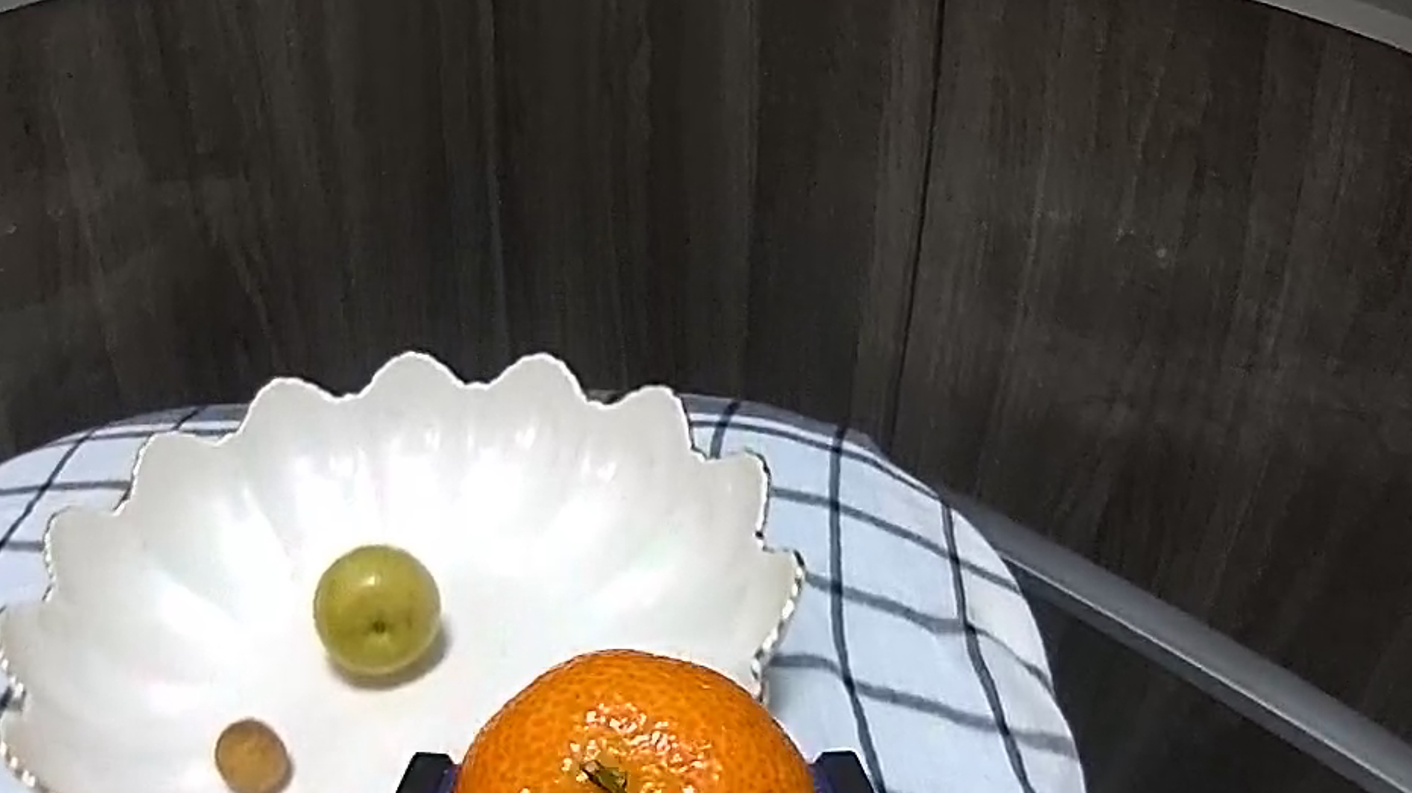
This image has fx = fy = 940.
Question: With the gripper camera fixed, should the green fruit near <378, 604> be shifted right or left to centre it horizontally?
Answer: Right.

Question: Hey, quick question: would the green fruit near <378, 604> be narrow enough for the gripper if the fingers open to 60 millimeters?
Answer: Yes.

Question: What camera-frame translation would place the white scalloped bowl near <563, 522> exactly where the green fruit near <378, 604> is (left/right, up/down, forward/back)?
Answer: 61 millimeters left, 29 millimeters down, 76 millimeters back.

